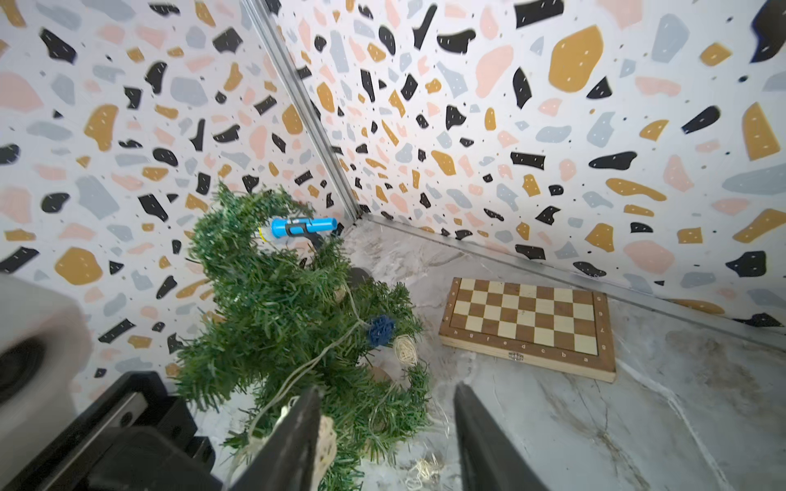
the chessboard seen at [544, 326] horizontal side vs hand	right
forward gripper travel left to the chessboard	26.5 cm
